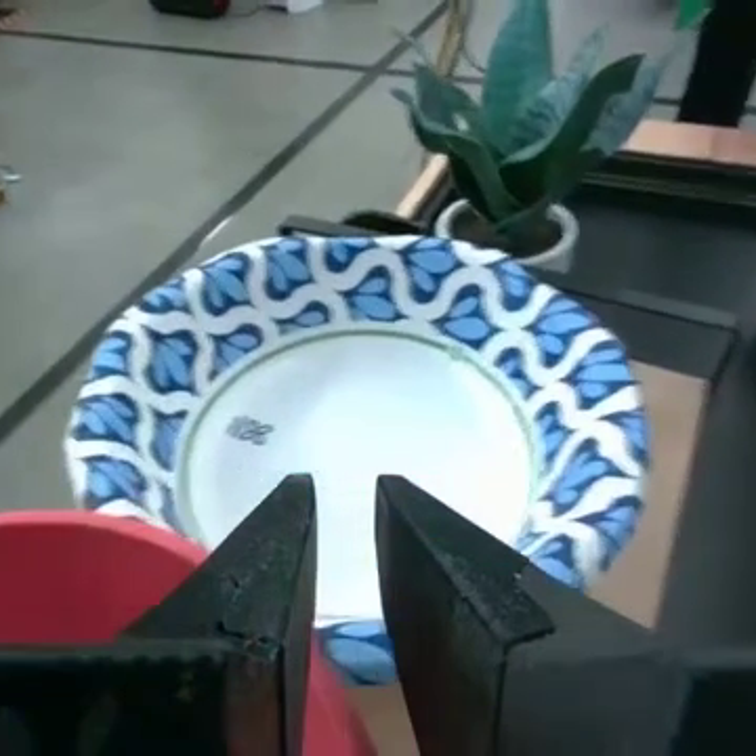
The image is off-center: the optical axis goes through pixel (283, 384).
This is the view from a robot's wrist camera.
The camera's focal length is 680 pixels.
Question: Quick one: the small label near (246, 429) relative to the gripper fingertips, in millimeters, axes x right, y up, z backward?
Answer: (-25, 1, -164)

